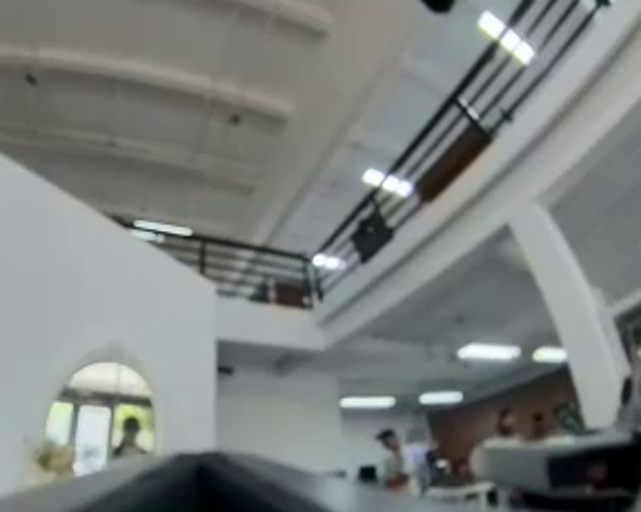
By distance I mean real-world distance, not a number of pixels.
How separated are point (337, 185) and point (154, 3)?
4.321m

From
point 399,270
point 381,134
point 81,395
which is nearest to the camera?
point 81,395

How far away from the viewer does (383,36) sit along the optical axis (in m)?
4.114

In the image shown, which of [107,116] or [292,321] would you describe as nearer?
[292,321]

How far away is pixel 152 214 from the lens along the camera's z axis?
6.475m

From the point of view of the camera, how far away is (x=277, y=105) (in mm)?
5453

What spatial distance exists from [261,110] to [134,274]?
4.608 meters

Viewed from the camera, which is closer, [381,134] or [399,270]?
[399,270]

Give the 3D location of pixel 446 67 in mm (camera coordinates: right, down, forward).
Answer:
(2089, -2874, 5216)

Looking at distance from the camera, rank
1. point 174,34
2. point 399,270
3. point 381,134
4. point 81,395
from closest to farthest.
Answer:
point 81,395 < point 399,270 < point 174,34 < point 381,134

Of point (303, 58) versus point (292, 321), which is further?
point (303, 58)

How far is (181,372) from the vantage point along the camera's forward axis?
132.2 centimetres

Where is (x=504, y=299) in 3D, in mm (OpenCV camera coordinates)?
(2181, 463, 4062)

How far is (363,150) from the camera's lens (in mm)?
6084

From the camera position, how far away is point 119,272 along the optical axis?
141.2 cm

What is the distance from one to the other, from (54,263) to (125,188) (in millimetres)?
5416

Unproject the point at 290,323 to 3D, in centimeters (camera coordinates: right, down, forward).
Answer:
(-30.6, 73.7, 366.2)

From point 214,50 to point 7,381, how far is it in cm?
533.0

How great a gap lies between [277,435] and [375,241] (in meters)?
2.664

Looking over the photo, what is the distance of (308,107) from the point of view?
529.1 cm

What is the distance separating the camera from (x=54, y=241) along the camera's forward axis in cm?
129.6

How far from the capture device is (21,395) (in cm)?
86.4

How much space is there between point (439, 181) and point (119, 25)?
4843mm
